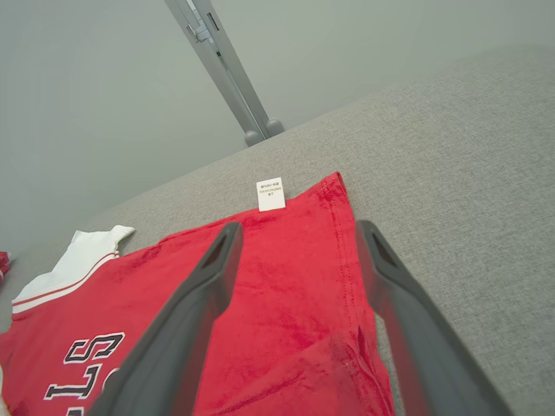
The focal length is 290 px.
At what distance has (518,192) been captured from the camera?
19.9cm

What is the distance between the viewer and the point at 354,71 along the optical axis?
52.9cm

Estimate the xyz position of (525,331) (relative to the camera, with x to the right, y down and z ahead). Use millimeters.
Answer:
(136, 68, 147)

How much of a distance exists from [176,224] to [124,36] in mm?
387

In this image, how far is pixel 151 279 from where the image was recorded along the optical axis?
289mm

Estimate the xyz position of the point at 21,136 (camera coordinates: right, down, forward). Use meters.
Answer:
(-0.562, -0.157, 0.622)

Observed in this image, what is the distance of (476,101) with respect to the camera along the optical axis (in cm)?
28.4

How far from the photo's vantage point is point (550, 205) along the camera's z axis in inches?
7.22

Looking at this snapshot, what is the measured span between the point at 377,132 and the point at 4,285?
593 millimetres

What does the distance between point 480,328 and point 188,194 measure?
340 mm

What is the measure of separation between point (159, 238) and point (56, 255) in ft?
0.72

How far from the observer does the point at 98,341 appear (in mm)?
260

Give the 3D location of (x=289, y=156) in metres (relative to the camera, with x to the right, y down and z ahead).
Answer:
(0.016, -0.063, 0.349)

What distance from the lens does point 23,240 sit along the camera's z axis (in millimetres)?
834

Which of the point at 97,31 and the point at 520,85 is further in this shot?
the point at 97,31

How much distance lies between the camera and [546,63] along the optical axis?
28.2 cm

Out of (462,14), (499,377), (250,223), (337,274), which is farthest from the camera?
(462,14)

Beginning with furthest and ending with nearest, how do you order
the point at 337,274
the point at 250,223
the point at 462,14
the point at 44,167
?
the point at 44,167 → the point at 462,14 → the point at 250,223 → the point at 337,274

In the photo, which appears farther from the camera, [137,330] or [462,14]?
[462,14]

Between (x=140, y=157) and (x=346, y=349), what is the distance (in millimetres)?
648

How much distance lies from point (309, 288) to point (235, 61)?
45.5 cm

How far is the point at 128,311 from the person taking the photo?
273 mm

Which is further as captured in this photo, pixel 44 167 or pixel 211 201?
pixel 44 167
